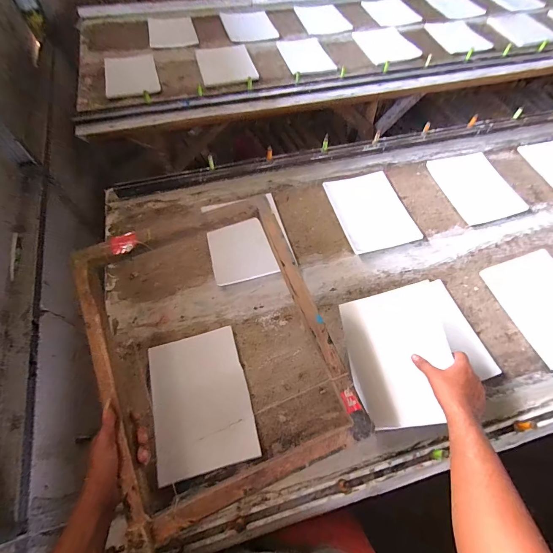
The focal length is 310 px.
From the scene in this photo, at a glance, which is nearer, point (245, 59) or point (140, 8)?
point (245, 59)

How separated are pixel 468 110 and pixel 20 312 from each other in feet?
7.305

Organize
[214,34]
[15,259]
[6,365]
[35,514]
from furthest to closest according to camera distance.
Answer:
[214,34] → [15,259] → [6,365] → [35,514]

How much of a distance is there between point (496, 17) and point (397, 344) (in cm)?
166.3

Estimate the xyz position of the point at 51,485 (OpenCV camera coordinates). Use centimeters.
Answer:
(-57.5, 53.3, 78.0)

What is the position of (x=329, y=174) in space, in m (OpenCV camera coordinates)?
(0.169, -0.322, 0.968)

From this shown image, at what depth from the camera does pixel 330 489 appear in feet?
1.812

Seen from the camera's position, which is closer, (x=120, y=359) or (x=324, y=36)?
(x=120, y=359)

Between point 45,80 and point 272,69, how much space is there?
1.022 meters

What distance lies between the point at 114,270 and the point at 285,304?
459 mm

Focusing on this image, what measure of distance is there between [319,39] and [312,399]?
56.86 inches

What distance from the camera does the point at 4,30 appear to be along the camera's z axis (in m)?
1.217

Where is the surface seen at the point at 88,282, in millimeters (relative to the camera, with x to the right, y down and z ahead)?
(-342, 10, 554)

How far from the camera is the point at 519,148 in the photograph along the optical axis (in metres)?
1.031

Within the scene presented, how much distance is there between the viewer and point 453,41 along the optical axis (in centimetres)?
132.8

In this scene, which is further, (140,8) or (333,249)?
(140,8)

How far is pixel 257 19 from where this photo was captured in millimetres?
1346

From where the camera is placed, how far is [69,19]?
149.0 centimetres

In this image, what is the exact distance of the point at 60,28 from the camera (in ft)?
4.895

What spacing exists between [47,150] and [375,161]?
131.7 cm

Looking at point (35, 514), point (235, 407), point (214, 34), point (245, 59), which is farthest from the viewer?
point (214, 34)

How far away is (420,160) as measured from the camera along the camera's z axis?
39.65 inches

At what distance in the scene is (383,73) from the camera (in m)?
1.185
